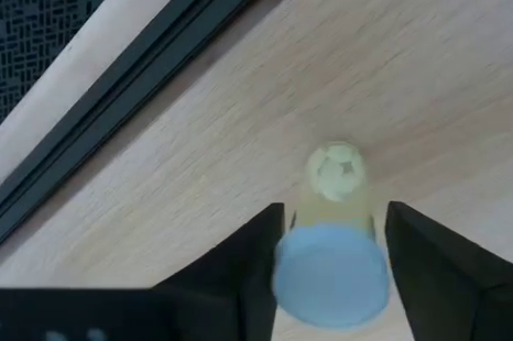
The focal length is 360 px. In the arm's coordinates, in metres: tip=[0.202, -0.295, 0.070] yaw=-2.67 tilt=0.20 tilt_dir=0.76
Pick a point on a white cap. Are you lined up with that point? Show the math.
White cap: pixel (329, 277)
Spot straight below the gripper: (336, 218)
Error right in the picture ~ 0.001 m
Error up in the picture ~ 0.003 m
Picture right, in the arm's axes = (cos(yaw), sin(yaw)) = (cos(-2.67), sin(-2.67)) = (-0.891, -0.454)
Picture up, in the arm's axes = (-sin(yaw), cos(yaw)) = (0.454, -0.891)
Move = error right * picture right + error up * picture up = 0.001 * (-0.891, -0.454) + 0.003 * (0.454, -0.891) = (0.000, -0.003) m
Goal = tip + move = (0.202, -0.295) + (0.000, -0.003) = (0.202, -0.298) m
Distance to move = sqrt(0.000**2 + (-0.003)**2) = 0.003 m
Lined up (within 0.02 m)? 0.003 < 0.02, so yes
